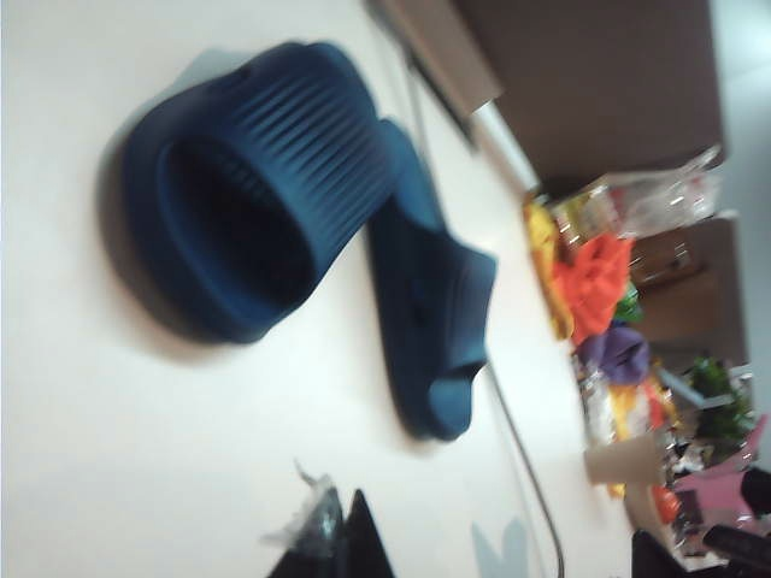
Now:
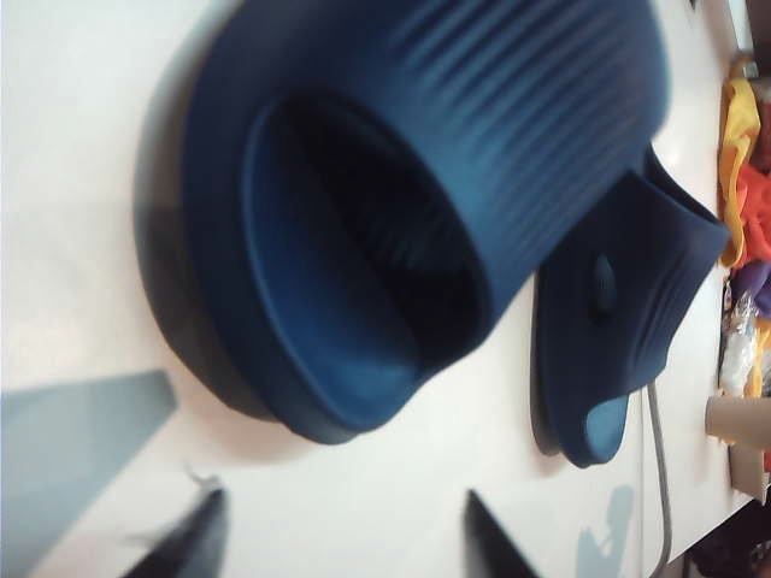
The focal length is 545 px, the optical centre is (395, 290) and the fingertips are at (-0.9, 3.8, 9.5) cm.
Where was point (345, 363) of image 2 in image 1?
[227, 288]
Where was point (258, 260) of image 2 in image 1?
[168, 212]
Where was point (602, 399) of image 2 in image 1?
[438, 375]
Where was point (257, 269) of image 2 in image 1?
[167, 216]
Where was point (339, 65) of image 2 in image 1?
[206, 125]
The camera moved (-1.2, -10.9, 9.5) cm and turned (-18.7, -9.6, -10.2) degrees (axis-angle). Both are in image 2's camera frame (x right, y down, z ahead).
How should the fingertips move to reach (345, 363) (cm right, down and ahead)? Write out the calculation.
Match in image 1: (227, 288)
Lens distortion: small
With the camera's turn undone = (227, 288) rotated by (18.7, 9.6, 10.2) degrees = (335, 84)
Shift in y = 84 - 363 = -279 px
Pixels from centre = 84 - 290 = -206 px
Depth = (focal length · move down - pixels from centre · move ahead) / shift = (545 · (-10.9) - (-206) · 9.5) / (-279) = (-5940.5 - (-1957)) / (-279) = -3983.5 / (-279) = 14.3 cm
Right of the camera = (x - centre x) · depth / focal length = (345 - 395) · 14.3 / 545 = -1.3 cm
Down from the camera = (y - centre y) · depth / focal length = (363 - 290) · 14.3 / 545 = 1.9 cm
Offset = (right, down, depth) - fingertips = (-1.3, 1.9, 14.3) - (-0.9, 3.8, 9.5) = (-0.4, -1.9, 4.8) cm
Would the fingertips close on that exact spot? no
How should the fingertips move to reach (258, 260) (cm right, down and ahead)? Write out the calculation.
Match in image 1: (168, 212)
Lens distortion: small
With the camera's turn undone = (168, 212) rotated by (18.7, 9.6, 10.2) degrees = (284, -10)
Shift in y = -10 - 260 = -270 px
Pixels from centre = -10 - 290 = -300 px
Depth = (focal length · move down - pixels from centre · move ahead) / shift = (545 · (-10.9) - (-300) · 9.5) / (-270) = (-5940.5 - (-2850)) / (-270) = -3090.5 / (-270) = 11.4 cm
Right of the camera = (x - centre x) · depth / focal length = (258 - 395) · 11.4 / 545 = -2.9 cm
Down from the camera = (y - centre y) · depth / focal length = (260 - 290) · 11.4 / 545 = -0.6 cm
Offset = (right, down, depth) - fingertips = (-2.9, -0.6, 11.4) - (-0.9, 3.8, 9.5) = (-2.0, -4.4, 1.9) cm
Would the fingertips close on that exact spot? no
